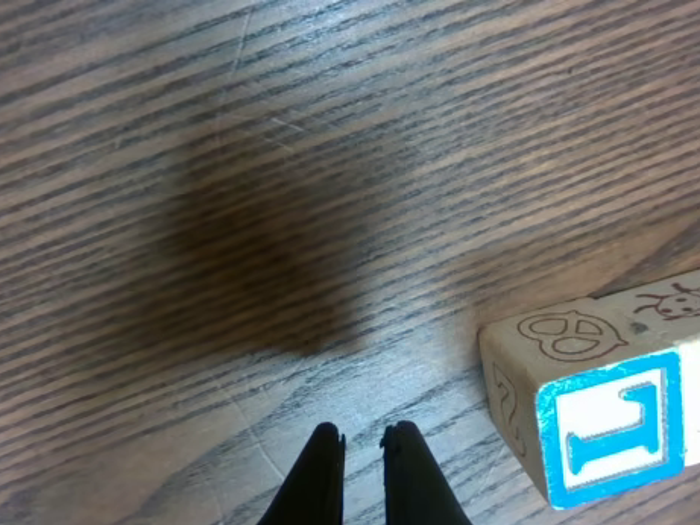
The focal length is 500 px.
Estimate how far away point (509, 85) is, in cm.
10.5
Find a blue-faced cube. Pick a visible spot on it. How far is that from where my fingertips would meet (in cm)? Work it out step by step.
Where the fingertips would meet: at (353, 448), depth ≈ 9.5 cm
Blue-faced cube: at (580, 366), depth ≈ 9.4 cm
Ahead = object depth − fingertip depth = 9.4 − 9.5 = -0.1 cm
Right of the fingertips ≈ 4.3 cm
Down from the fingertips ≈ -1.6 cm
Total distance = √(ahead² + right² + down²) = √((-0.1)² + 4.3² + (-1.6)²) = 4.6 cm
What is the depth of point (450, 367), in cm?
12.2
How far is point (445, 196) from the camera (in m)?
0.110
